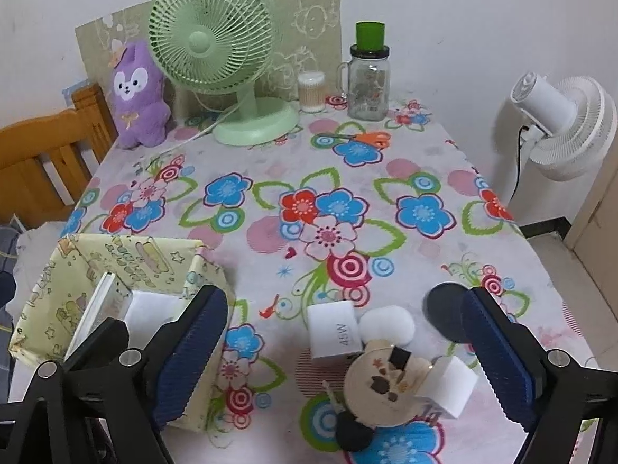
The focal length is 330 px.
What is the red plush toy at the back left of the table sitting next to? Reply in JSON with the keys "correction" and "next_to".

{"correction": "The plush toy is purple, not red.", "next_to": "a green fan"}

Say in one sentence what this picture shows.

It shows a flower-patterned tabletop holding a fan, a plush toy, a jar, a fabric bin and some small objects, seen from between dark gripper parts.

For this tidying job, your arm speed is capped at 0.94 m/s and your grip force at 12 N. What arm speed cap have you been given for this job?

My arm speed is capped at 0.94 m/s.

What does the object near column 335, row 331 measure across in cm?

Just about 4.6cm.

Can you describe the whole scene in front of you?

A table with a colourful floral cloth stands against a pale wall, with a green fan, a purple plush toy and a glass jar with a green lid towards the back. Nearer to you are a patterned fabric bin and a cluster of small items, including white blocks and round discs. A white fan stands beyond the table on the right, and dark gripper parts show at the bottom of the view.

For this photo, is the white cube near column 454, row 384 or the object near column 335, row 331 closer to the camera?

It looks like the white cube is nearer.

